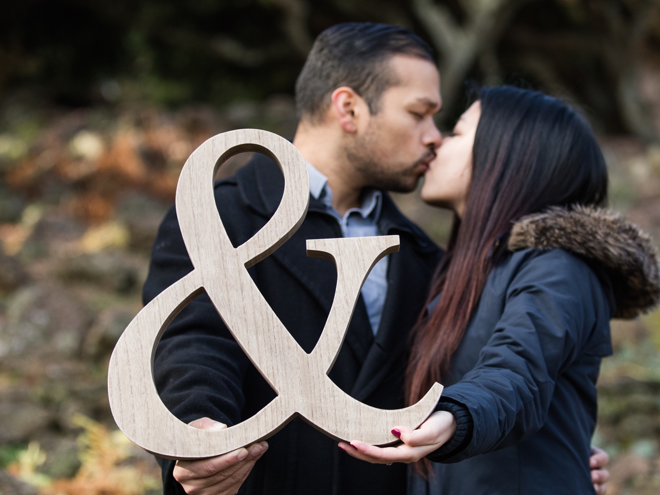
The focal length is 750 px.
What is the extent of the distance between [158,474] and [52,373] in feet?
3.56

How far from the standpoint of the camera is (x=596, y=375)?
1731 mm

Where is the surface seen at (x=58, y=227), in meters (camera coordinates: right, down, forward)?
(-2.34, -0.17, 6.62)

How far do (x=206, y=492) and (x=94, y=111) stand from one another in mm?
8884

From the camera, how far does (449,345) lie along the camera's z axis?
1661mm

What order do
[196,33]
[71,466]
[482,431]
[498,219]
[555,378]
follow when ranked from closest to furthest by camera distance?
[482,431]
[555,378]
[498,219]
[71,466]
[196,33]

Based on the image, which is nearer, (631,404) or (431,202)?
(431,202)

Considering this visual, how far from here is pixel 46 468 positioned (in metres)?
3.96

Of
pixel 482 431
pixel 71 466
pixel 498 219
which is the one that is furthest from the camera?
pixel 71 466

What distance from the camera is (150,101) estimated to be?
10608 millimetres

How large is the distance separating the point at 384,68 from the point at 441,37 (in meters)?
9.24

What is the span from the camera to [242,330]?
1.35m

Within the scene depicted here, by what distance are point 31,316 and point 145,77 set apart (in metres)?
6.76

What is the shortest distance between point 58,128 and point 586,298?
312 inches

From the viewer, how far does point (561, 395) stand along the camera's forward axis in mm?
1625

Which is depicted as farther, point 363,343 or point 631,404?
point 631,404

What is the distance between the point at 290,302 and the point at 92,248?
4.72 m

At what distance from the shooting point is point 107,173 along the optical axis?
7378 millimetres

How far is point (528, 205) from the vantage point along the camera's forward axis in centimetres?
174

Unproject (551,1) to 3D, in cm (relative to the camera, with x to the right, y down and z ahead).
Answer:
(380, -422, 1282)

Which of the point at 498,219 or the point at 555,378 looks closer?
the point at 555,378

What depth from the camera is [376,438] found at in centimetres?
126

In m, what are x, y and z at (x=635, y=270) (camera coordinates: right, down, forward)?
(0.70, 0.05, 1.68)
